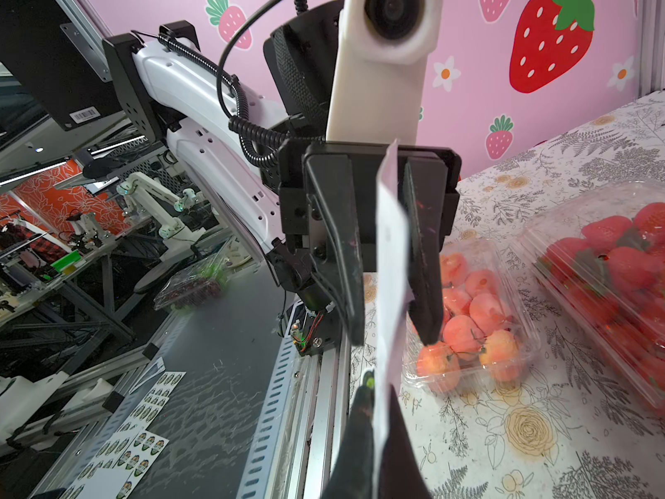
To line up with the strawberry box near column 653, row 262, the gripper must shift right.
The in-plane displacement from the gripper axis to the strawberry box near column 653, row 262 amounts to 245 millimetres to the right and 35 millimetres down.
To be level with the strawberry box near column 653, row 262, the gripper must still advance 152 millimetres.
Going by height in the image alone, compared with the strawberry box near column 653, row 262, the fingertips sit lower.
